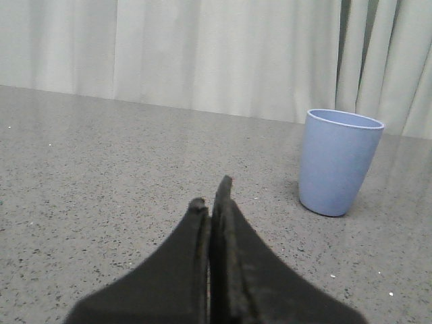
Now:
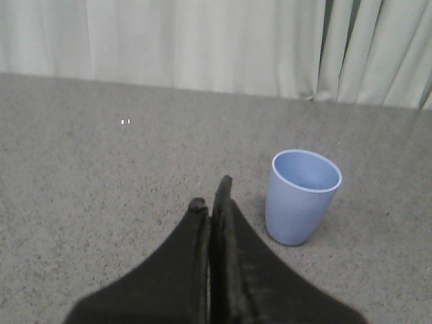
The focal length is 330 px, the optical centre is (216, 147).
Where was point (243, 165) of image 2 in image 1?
[267, 159]
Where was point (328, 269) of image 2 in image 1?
[377, 237]
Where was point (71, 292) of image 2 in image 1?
[80, 231]
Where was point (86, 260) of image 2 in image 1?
[98, 209]
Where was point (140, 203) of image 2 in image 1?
[160, 175]
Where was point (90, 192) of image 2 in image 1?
[106, 163]
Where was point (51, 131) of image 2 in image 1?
[69, 124]
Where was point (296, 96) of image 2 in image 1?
hidden
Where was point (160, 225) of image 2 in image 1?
[181, 190]
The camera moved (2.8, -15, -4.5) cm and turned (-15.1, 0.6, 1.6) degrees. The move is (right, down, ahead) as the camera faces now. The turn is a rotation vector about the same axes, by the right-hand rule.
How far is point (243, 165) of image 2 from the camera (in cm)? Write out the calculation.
Same point in image 1: (267, 159)
Lens distortion: small
Corrected for the turn = (267, 159) rotated by (15.1, -0.6, -1.6) degrees = (264, 69)
Parallax in y = 69 - 165 = -96 px
Pixels from centre = 69 - 147 = -78 px
Depth = (focal length * move down - pixels from centre * move ahead) / parallax = (330 * (-15) - (-78) * (-4.5)) / (-96) = (-4950 - 351) / (-96) = -5301 / (-96) = 55.2 cm
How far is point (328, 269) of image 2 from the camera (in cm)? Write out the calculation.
Same point in image 1: (377, 237)
Lens distortion: small
Corrected for the turn = (377, 237) rotated by (15.1, -0.6, -1.6) degrees = (369, 143)
Parallax in y = 143 - 269 = -126 px
Pixels from centre = 143 - 147 = -4 px
Depth = (focal length * move down - pixels from centre * move ahead) / parallax = (330 * (-15) - (-4) * (-4.5)) / (-126) = (-4950 - 18) / (-126) = -4968 / (-126) = 39.4 cm
